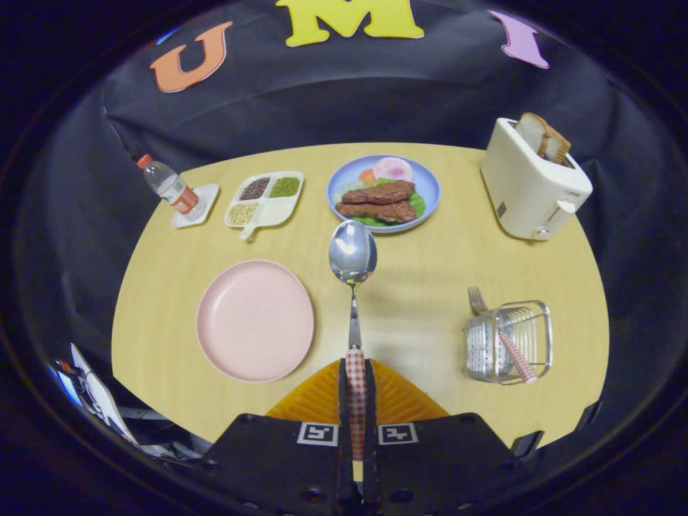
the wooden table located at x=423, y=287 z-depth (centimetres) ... 32
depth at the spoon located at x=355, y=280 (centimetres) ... 17
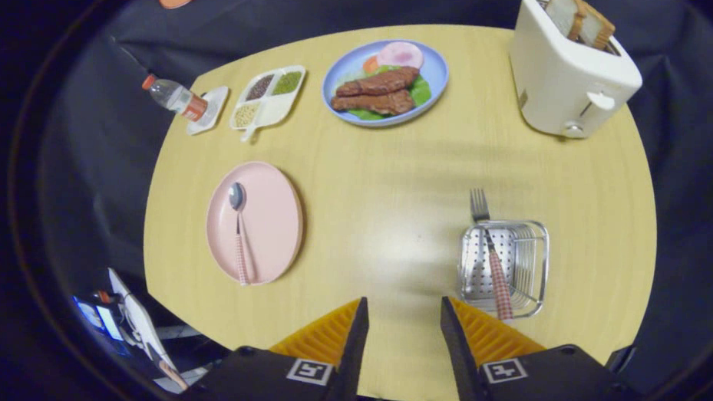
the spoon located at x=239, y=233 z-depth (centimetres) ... 39
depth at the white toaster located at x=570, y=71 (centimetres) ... 14
